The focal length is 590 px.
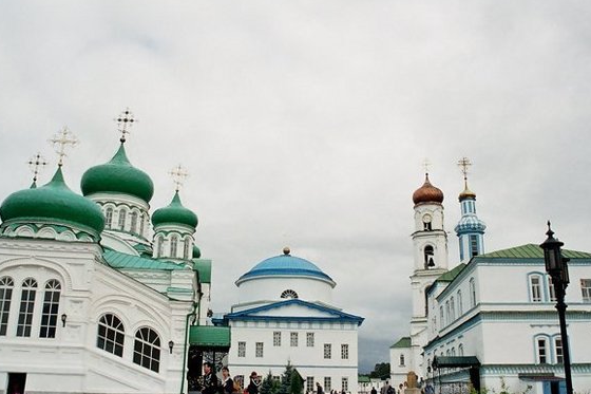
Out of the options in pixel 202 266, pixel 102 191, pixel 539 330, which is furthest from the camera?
pixel 202 266

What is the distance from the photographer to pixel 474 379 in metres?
32.6

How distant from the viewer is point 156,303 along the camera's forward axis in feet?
96.1

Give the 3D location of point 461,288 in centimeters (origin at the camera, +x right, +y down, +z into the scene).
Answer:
(1074, 593, 3769)

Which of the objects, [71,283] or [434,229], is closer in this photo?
[71,283]

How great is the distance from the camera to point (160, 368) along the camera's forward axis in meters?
28.7

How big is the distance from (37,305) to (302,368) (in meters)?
22.3

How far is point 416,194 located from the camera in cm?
5885

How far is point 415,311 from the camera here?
191 ft

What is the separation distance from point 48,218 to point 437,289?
31.5 metres

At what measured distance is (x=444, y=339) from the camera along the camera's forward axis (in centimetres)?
4306

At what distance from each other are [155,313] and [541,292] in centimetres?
2077

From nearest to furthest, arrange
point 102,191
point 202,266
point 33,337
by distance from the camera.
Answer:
1. point 33,337
2. point 102,191
3. point 202,266

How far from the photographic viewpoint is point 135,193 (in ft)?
131

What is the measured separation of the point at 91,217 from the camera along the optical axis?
96.2ft

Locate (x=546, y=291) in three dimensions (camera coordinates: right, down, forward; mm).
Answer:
(13861, 5198, 32153)

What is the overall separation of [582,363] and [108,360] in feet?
79.0

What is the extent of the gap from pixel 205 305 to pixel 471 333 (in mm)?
25195

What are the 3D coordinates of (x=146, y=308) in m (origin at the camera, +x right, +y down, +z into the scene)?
(-7.32, 5.50, 29.02)

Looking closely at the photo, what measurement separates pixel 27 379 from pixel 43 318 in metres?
2.64

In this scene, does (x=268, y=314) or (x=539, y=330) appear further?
(x=268, y=314)

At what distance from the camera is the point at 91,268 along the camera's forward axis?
27.3m

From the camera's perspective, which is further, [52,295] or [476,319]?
[476,319]
